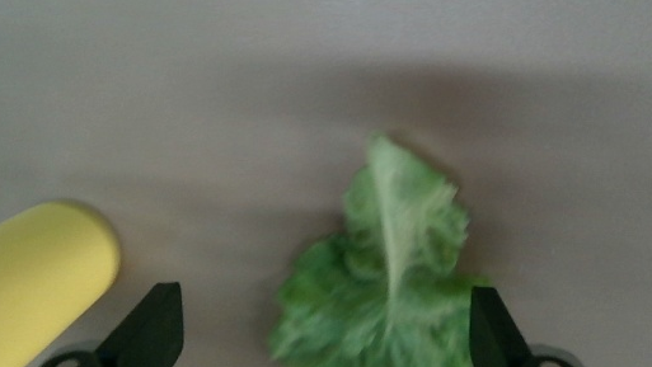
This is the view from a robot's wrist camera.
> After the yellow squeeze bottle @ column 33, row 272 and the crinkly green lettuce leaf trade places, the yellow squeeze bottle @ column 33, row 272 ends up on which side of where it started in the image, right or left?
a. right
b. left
a
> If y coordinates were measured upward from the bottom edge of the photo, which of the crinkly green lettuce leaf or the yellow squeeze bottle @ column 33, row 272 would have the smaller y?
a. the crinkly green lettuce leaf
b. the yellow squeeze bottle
a
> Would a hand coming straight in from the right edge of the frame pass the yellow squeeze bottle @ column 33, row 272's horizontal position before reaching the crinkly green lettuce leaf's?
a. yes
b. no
b
